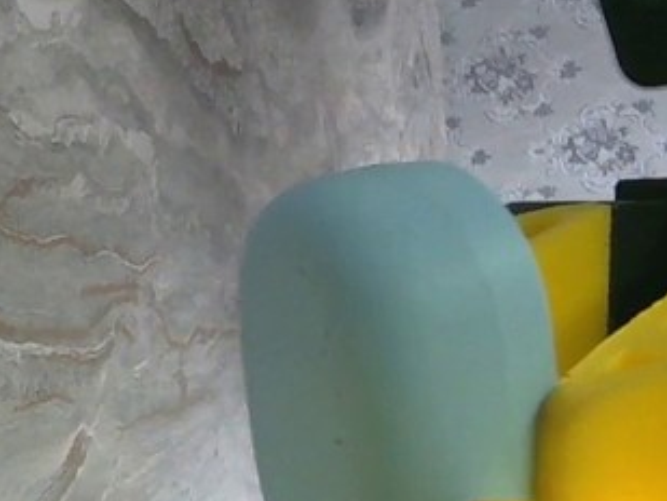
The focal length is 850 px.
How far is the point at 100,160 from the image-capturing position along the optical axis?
0.555 feet

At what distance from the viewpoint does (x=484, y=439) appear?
99 mm

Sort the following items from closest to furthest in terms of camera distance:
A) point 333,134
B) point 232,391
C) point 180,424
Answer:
point 180,424 < point 232,391 < point 333,134

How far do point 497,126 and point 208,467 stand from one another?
478 millimetres

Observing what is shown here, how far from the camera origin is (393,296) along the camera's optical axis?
0.315 ft

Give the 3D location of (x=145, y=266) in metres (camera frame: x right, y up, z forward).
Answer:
(-0.042, -0.004, 0.187)

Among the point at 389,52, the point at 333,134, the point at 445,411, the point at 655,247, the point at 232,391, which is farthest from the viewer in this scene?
the point at 389,52

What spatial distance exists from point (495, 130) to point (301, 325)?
0.56 metres

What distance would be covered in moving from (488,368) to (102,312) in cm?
9.5

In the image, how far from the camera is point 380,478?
98 millimetres

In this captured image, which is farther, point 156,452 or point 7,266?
point 156,452

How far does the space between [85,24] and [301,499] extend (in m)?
0.10

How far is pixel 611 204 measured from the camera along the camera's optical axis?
0.553 feet

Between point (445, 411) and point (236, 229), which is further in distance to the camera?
point (236, 229)

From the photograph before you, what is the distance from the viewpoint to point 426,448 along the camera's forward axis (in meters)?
0.10

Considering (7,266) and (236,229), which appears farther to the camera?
(236,229)

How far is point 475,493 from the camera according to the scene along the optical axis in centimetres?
9.9

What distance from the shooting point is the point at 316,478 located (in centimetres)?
10.5

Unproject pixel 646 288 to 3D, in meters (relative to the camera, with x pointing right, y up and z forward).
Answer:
(0.059, -0.007, 0.173)

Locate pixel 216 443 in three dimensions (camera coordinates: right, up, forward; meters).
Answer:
(-0.031, -0.051, 0.222)

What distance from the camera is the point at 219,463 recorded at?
223 mm

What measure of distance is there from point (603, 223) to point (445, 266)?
0.242 feet
